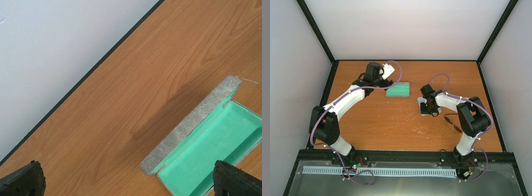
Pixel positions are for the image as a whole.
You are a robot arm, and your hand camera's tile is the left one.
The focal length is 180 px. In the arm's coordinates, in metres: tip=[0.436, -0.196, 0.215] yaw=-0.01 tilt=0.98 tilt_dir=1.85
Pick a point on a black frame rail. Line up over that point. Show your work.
Black frame rail: at (82, 80)
Going straight down, the gripper lands at: (182, 190)
Error right in the picture ≈ -0.215 m
Error up in the picture ≈ 0.265 m
Picture right, in the arm's axes = (cos(yaw), sin(yaw)) = (cos(-0.01), sin(-0.01)) = (1.000, -0.010)
Picture up, in the arm's axes = (-sin(yaw), cos(yaw)) = (0.010, 1.000)
Move = error right × picture right + error up × picture up = -0.215 × (1.000, -0.010) + 0.265 × (0.010, 1.000) = (-0.212, 0.267) m
Goal = tip + move = (0.436, -0.196) + (-0.212, 0.267) = (0.224, 0.071) m
Distance to move = √((-0.212)² + 0.267²) = 0.341 m
Lined up before moving (within 0.02 m)? 0.341 ≥ 0.02, so no
